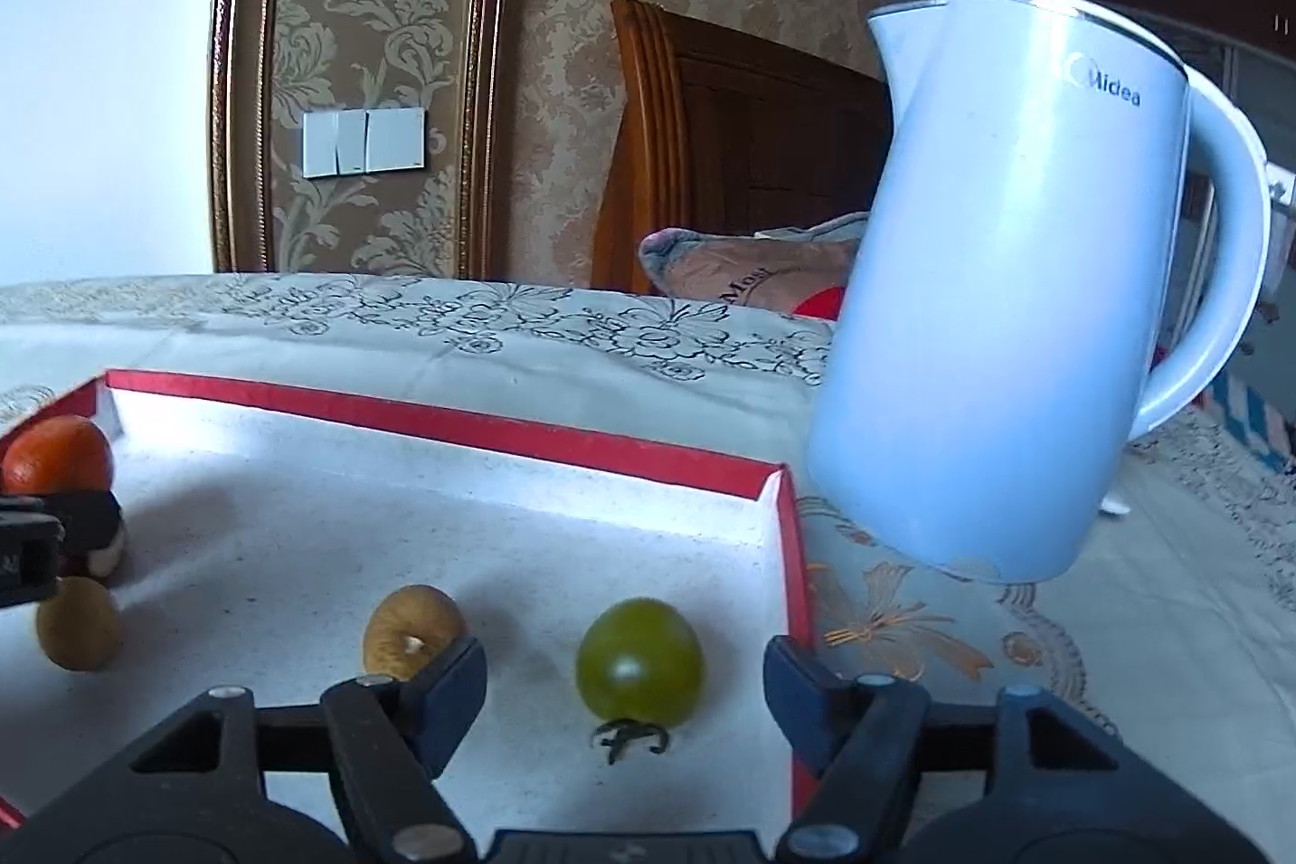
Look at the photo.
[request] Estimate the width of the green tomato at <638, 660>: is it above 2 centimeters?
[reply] yes
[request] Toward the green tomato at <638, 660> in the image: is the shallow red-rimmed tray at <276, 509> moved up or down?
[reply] down
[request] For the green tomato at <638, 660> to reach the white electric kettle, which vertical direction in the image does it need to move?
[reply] up
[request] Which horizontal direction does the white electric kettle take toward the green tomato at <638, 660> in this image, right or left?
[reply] left
